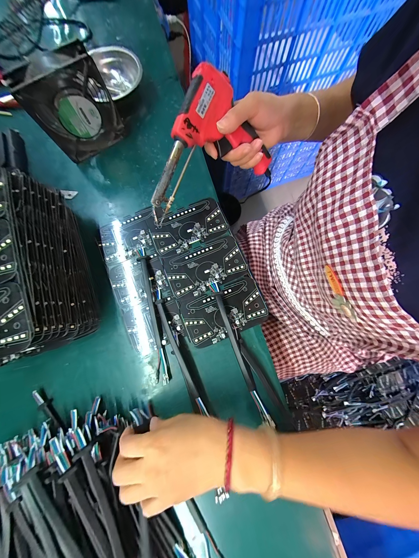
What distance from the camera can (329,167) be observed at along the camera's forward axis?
0.215 m

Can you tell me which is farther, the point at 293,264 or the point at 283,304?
the point at 283,304

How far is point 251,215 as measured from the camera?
125.4 cm

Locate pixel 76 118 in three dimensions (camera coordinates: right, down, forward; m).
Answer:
(-0.214, -0.258, 0.298)

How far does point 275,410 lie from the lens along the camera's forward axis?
26.5 centimetres

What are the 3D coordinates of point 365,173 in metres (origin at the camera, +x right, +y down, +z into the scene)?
(0.148, -0.100, 0.176)

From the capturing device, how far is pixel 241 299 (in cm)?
30.0

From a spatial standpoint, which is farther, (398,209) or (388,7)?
(388,7)

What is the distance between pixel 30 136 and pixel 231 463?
0.632 metres

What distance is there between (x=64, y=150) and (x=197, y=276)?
1.063 feet

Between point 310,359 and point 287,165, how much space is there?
3.400ft

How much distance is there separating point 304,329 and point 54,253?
44.5 centimetres

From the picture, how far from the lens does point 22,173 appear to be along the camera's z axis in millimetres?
248

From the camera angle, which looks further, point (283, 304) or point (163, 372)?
point (283, 304)

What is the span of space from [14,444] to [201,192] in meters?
0.449

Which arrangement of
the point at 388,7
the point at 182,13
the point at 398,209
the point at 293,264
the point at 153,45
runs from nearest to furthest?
the point at 398,209 → the point at 293,264 → the point at 153,45 → the point at 388,7 → the point at 182,13

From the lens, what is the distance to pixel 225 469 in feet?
0.612

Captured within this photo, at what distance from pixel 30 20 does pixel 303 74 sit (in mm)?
703

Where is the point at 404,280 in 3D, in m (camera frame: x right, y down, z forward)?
(0.169, 0.001, 0.160)

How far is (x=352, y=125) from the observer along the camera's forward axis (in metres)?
0.186

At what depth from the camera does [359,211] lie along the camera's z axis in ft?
0.603

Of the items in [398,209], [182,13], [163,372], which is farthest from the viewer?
[182,13]

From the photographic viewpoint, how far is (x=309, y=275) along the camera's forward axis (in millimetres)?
296
